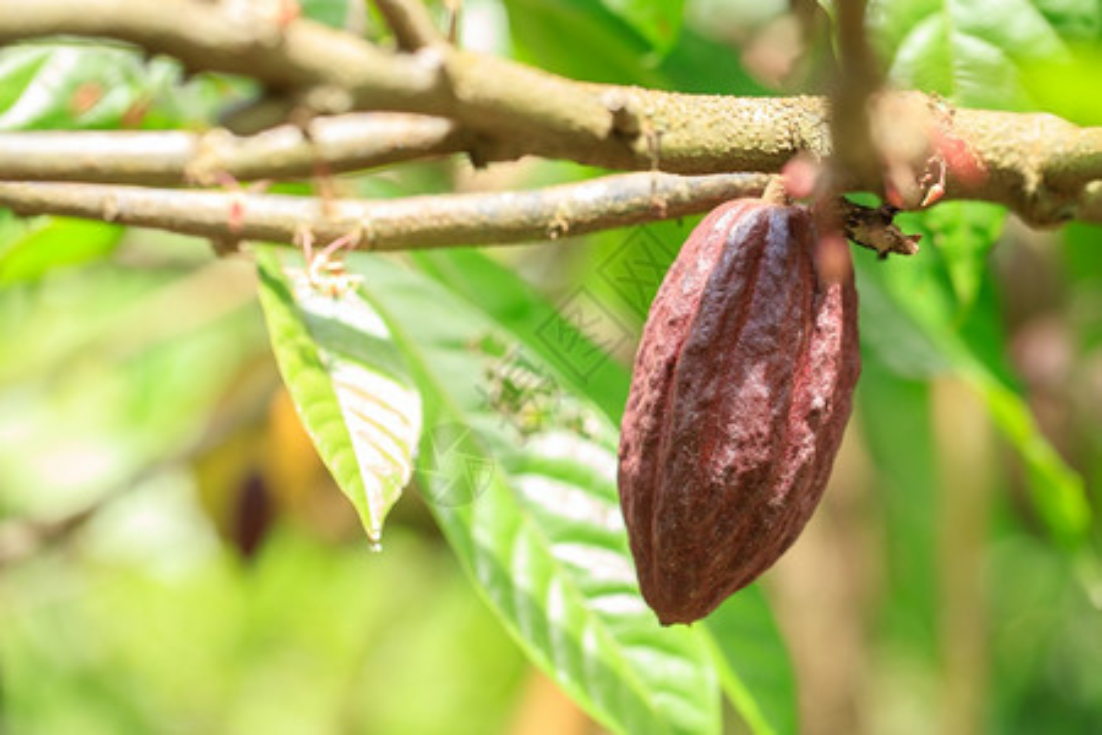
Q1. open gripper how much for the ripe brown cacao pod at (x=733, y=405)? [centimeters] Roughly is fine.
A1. 8 cm

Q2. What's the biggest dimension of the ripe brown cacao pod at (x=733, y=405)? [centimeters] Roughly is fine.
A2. 15 cm

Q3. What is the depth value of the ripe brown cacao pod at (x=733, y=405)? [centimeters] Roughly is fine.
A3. 84 cm

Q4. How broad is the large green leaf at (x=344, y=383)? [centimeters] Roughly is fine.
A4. 5 cm

